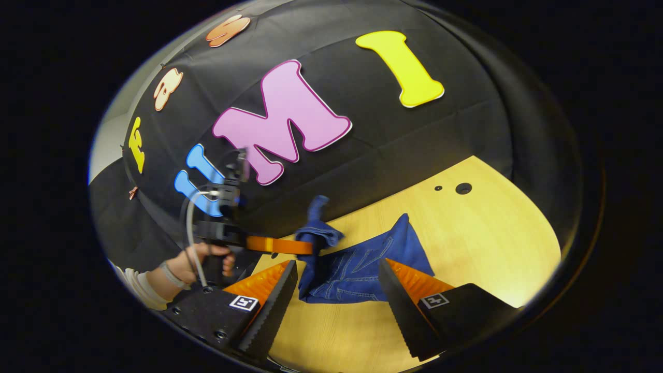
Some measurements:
The distance from the camera to pixel (242, 98) is 351 millimetres.
Behind pixel (413, 267), at a greater camera distance, sits pixel (317, 105), by 101 millimetres.
Ranking pixel (412, 74) and pixel (394, 162) by depth, the farther comes out as pixel (394, 162).
The estimated depth of pixel (350, 266) from the camera is 400 millimetres.
From the lens, pixel (260, 99) is about 359 millimetres away.
